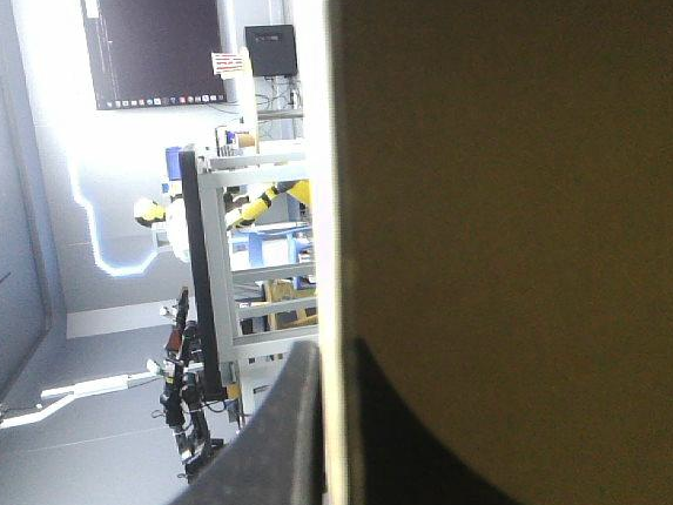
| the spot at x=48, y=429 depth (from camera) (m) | 4.3 |
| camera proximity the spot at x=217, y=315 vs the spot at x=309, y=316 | spot at x=217, y=315 |
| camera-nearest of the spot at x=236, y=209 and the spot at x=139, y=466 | spot at x=139, y=466 |
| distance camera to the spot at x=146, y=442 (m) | 4.2 |
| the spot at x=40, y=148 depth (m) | 4.9 |
